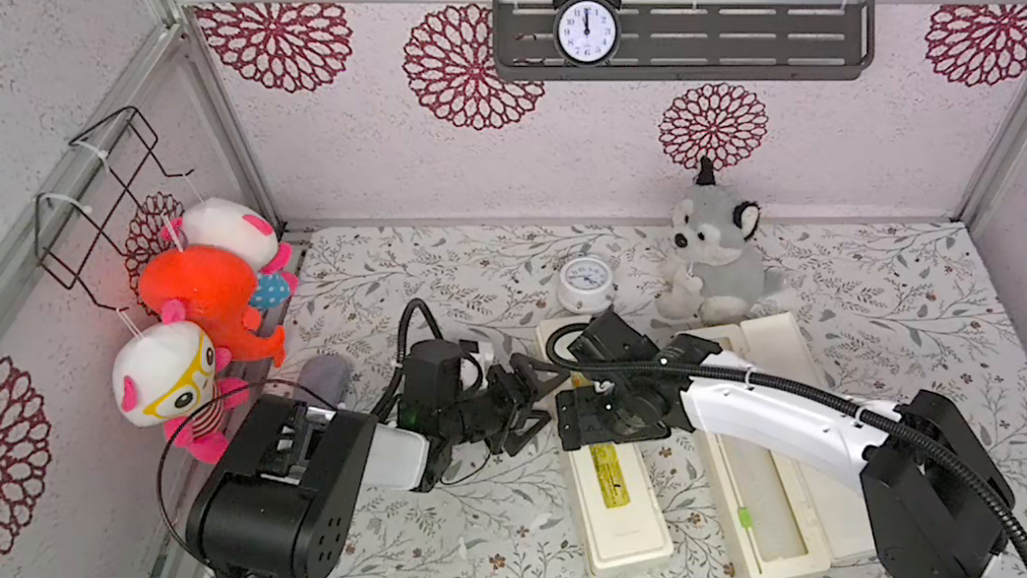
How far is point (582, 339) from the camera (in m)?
0.734
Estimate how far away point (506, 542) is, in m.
0.896
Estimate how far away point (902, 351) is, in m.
1.082
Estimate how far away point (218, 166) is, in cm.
112.6
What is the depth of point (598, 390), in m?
0.829
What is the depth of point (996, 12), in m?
1.003
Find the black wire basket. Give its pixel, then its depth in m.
(99, 168), 0.794 m
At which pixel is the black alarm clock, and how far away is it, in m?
(585, 20), 0.911 m
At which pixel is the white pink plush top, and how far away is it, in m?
(232, 226), 0.965 m
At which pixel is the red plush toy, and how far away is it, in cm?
(213, 286), 89.0 cm
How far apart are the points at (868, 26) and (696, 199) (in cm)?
30.5
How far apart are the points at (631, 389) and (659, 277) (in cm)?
50.0
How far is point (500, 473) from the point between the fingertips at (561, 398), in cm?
12.6
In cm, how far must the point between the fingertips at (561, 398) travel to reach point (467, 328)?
22.8
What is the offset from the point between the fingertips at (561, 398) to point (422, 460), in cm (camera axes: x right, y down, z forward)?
-12.8, 2.8, -23.2
